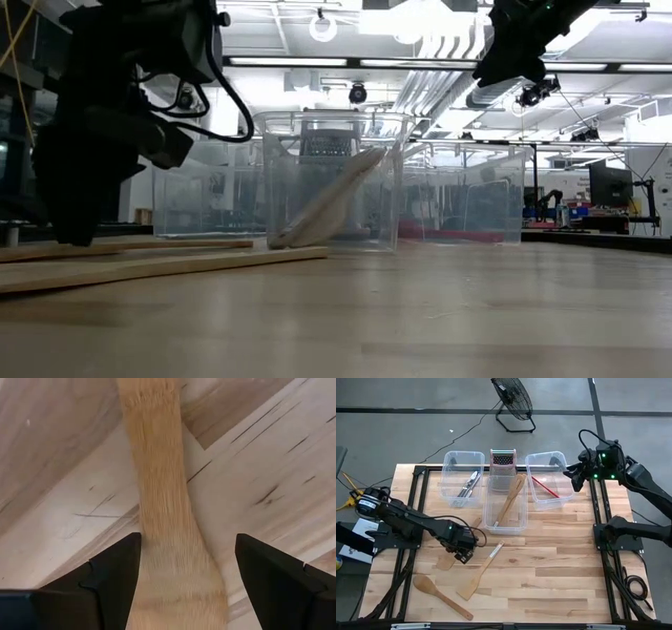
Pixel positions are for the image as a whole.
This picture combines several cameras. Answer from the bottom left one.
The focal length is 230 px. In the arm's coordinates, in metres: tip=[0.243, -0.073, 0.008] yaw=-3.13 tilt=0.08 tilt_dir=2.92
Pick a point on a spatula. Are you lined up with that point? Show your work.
Spatula: at (158, 483)
Spot straight below the gripper: (183, 535)
Offset right in the image ≈ -0.014 m
Offset up in the image ≈ 0.028 m
Image right, in the arm's axes = (cos(yaw), sin(yaw)) = (cos(-3.13), sin(-3.13)) = (-1.000, -0.012)
Image up, in the arm's axes = (-sin(yaw), cos(yaw)) = (0.012, -1.000)
Move = offset right × image right + offset up × image up = -0.014 × (-1.000, -0.012) + 0.028 × (0.012, -1.000) = (0.014, -0.028) m
Goal = tip + move = (0.243, -0.073) + (0.014, -0.028) = (0.257, -0.101) m
Length of the move = √(0.014² + (-0.028)²) = 0.031 m
Lined up (within 0.02 m)? 0.031 ≥ 0.02, so no
